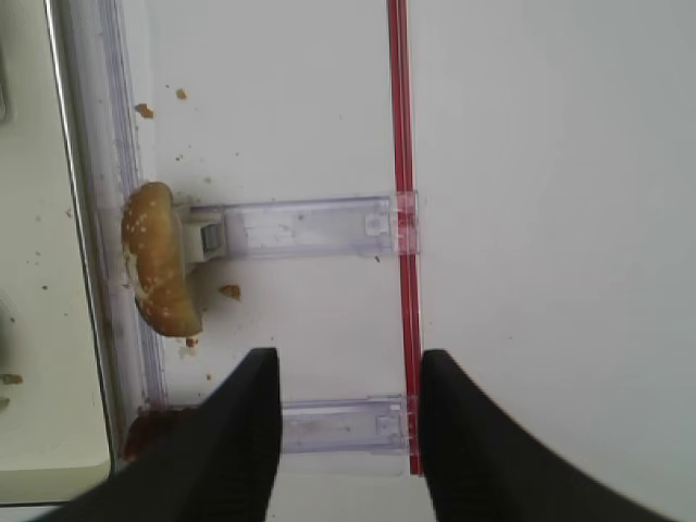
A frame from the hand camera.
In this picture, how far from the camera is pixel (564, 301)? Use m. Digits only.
0.325

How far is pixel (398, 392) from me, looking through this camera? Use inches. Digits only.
13.2

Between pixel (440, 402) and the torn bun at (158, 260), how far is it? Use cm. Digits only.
18.6

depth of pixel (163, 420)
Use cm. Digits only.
30.7

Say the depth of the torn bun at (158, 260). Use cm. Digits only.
24.7

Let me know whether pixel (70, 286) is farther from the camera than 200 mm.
yes

